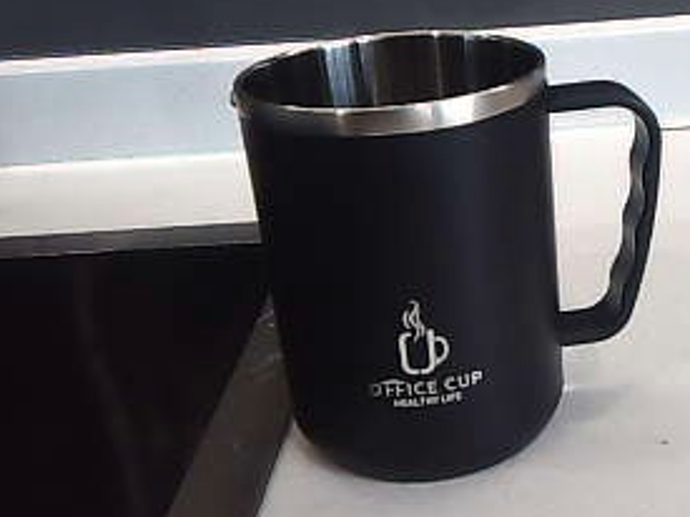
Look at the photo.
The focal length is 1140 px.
the mug near (400, 254) observed depth ... 29.1 cm.
the surface at (628, 259) observed depth ... 33.8 cm.
the surface at (116, 500) observed depth ... 53.7 cm.
